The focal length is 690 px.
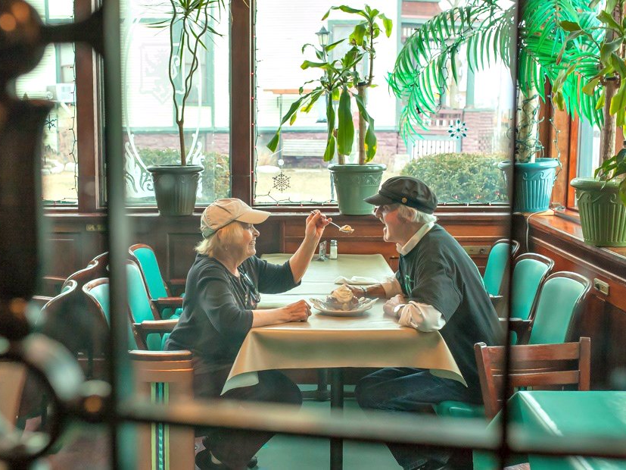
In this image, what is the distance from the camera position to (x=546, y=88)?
3.62 meters

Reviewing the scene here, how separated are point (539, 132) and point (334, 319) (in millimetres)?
2009

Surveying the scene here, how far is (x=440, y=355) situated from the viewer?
2197 millimetres

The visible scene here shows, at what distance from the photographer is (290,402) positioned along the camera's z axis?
7.84ft

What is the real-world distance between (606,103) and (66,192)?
2.89 metres

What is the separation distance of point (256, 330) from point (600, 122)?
1.75 meters

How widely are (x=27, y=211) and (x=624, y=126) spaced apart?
7.59 ft

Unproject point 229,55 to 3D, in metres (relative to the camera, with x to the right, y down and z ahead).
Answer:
(-0.46, -1.00, 3.84)

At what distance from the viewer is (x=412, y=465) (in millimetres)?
2145

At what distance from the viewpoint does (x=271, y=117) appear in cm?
393

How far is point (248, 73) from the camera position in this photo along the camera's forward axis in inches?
151

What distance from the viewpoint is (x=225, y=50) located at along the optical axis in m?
3.84

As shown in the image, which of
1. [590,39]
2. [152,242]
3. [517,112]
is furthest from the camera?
[152,242]

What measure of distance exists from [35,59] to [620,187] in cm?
223

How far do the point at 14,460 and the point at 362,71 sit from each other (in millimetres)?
3706

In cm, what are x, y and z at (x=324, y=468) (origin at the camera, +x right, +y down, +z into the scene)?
(5, 93, 277)

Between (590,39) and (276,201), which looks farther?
(276,201)

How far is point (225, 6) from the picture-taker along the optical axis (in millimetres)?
3774

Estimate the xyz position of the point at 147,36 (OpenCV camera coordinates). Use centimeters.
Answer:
(-92, -110, 383)

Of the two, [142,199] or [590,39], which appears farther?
[142,199]

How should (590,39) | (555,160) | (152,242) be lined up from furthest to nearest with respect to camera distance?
1. (152,242)
2. (555,160)
3. (590,39)

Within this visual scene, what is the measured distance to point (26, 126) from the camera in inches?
13.5

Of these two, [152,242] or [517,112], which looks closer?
[517,112]
